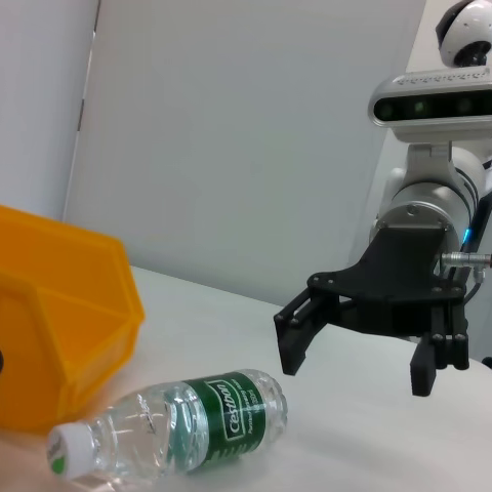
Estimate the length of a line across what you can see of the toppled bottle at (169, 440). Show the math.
Physical size ≈ 5.9 cm
Edges: (155, 384), (177, 472)
Size in the image = √((177 − 155)² + (472 − 384)²) = 91 px
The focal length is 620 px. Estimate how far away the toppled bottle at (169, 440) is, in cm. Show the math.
Depth = focal length × physical size ÷ size in the image = 620 × 5.9 ÷ 91 = 40.2 cm
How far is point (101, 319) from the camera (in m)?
0.535
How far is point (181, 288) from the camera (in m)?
0.820
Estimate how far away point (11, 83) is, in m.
0.658
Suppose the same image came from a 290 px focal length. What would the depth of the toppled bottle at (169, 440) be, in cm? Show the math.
Depth = focal length × physical size ÷ size in the image = 290 × 5.9 ÷ 91 = 18.8 cm
